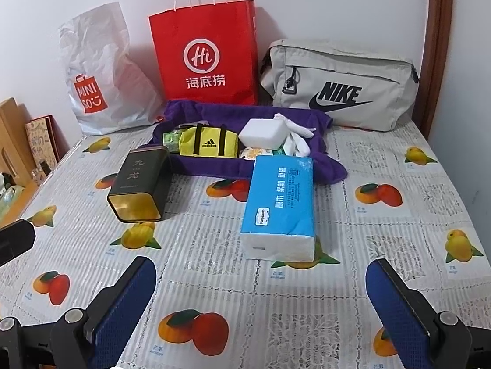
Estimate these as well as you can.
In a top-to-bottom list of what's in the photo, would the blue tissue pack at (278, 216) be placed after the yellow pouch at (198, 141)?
Yes
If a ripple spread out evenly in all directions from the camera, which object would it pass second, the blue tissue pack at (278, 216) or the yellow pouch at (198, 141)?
The yellow pouch
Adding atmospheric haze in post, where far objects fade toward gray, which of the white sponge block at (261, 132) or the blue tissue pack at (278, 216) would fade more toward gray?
The white sponge block
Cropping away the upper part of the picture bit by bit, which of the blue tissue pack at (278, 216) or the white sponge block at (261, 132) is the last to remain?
The blue tissue pack
